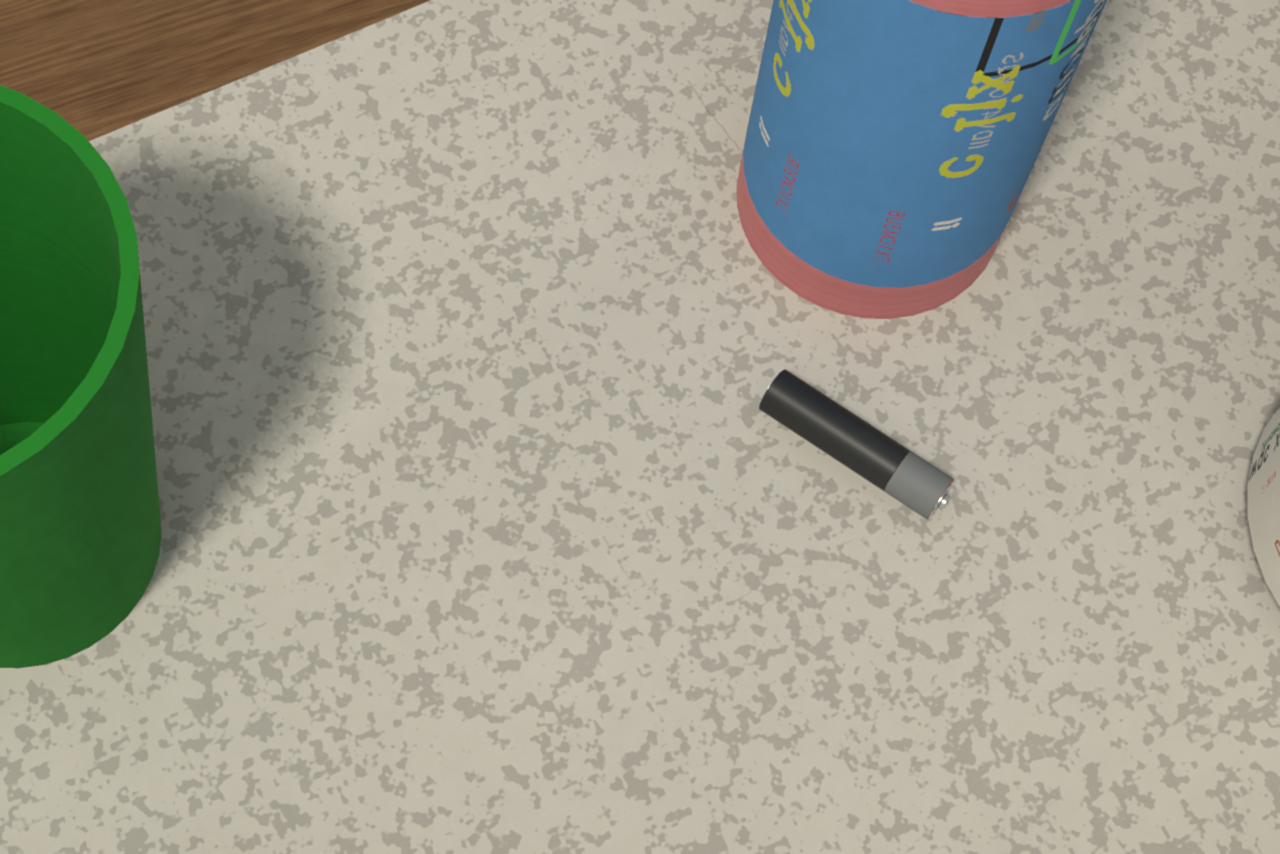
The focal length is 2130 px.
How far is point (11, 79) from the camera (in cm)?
138.5
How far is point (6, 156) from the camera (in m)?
0.369
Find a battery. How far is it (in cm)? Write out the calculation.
Position in the image: (856, 444)
Edges: (768, 387), (946, 503)
Apparent span = √((946 - 768)² + (503 - 387)²) = 212 px
Physical span ≈ 4.5 cm
Distance = focal length × physical span / apparent span = 2130 × 4.5 / 212 = 45.2 cm
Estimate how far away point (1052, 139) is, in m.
0.501
